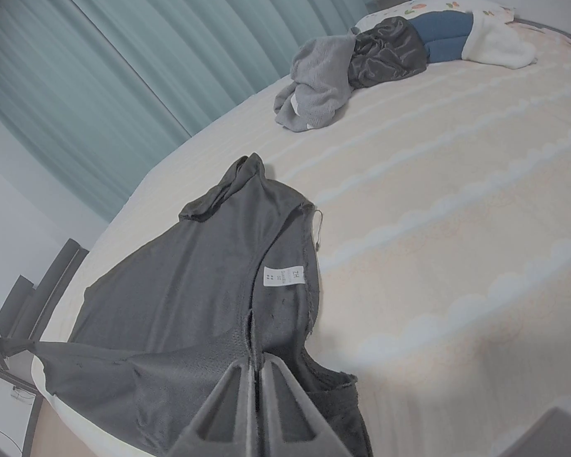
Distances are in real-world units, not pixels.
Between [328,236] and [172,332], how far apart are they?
183 mm

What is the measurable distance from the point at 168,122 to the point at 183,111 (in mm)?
167

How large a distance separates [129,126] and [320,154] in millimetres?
1952

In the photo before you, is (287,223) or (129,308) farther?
(129,308)

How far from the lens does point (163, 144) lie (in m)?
1.607

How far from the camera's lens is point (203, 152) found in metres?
0.684

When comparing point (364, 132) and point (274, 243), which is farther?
point (364, 132)

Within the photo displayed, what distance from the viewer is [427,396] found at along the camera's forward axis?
8.2 centimetres

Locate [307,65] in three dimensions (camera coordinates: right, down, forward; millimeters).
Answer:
(47, -290, 339)

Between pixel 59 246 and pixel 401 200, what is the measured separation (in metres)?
2.711

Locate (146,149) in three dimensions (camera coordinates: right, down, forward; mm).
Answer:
(-1198, -734, 1617)

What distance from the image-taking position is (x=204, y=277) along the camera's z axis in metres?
0.223

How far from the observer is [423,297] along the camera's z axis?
4.68 inches

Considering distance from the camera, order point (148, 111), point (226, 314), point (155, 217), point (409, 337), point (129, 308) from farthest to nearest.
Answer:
point (148, 111)
point (155, 217)
point (129, 308)
point (226, 314)
point (409, 337)

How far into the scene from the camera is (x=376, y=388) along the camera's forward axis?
9.7cm

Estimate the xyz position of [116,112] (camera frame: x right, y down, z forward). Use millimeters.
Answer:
(-1364, -1016, 1355)

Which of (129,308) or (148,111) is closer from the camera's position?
(129,308)

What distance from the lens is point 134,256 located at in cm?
36.5

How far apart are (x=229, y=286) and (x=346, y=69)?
0.441 meters

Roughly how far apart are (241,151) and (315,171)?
0.249 m

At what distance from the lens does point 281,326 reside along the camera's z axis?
0.145 m

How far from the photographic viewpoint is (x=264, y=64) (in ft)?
4.150

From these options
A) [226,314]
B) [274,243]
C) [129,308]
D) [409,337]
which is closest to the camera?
[409,337]
